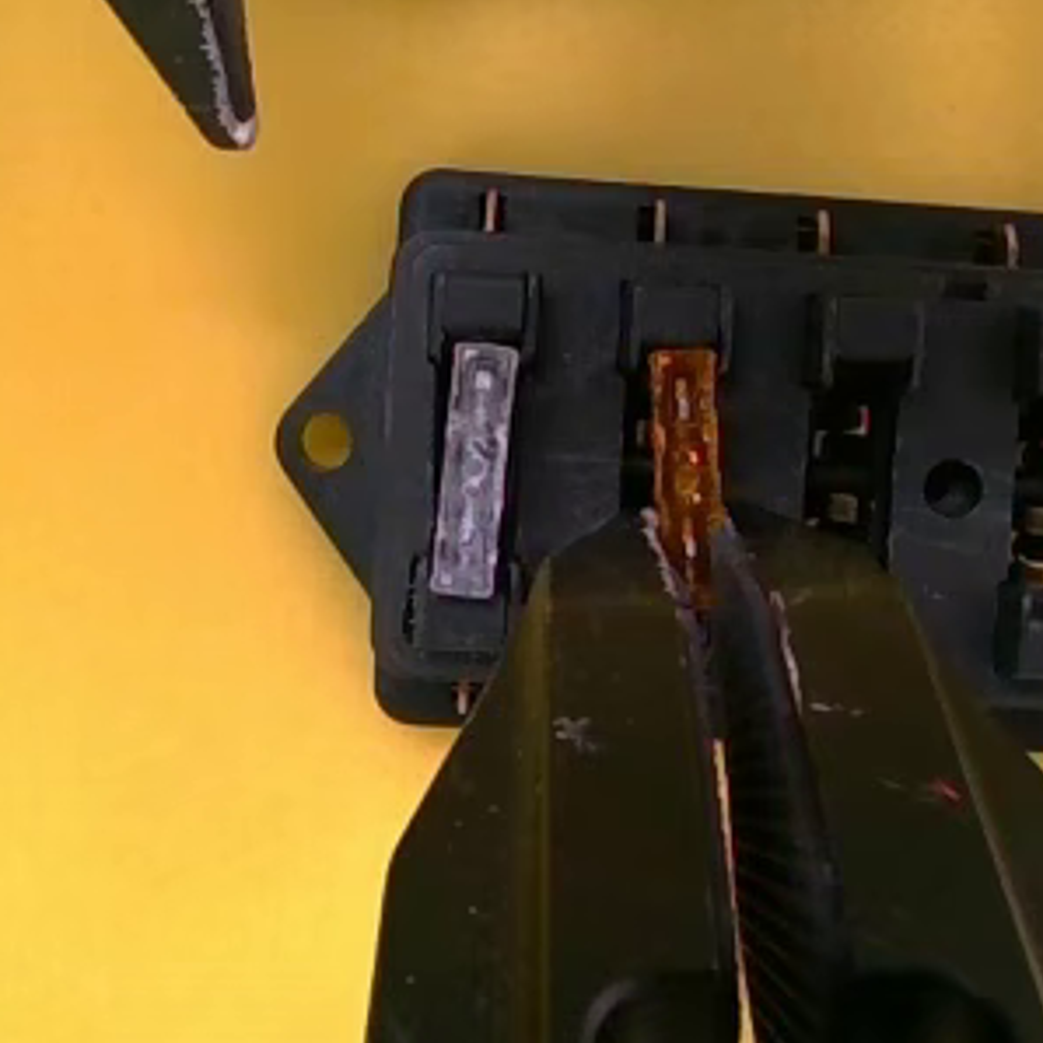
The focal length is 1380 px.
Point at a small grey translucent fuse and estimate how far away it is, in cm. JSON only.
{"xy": [481, 393], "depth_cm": 11.2}
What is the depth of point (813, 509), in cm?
12.3
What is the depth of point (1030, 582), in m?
0.119
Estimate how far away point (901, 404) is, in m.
0.117
